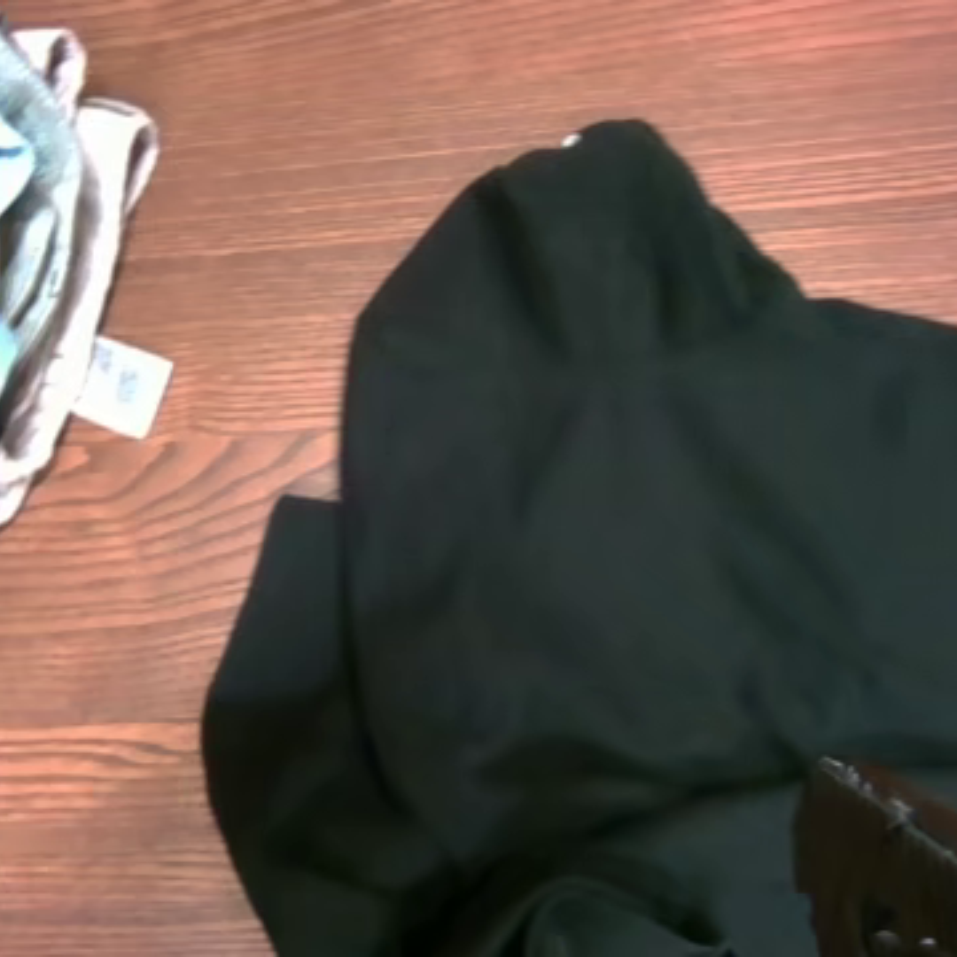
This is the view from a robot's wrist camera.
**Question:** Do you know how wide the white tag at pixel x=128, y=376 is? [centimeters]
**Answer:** Close to 3.5 centimeters.

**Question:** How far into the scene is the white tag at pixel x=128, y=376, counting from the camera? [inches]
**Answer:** That's 15.4 inches.

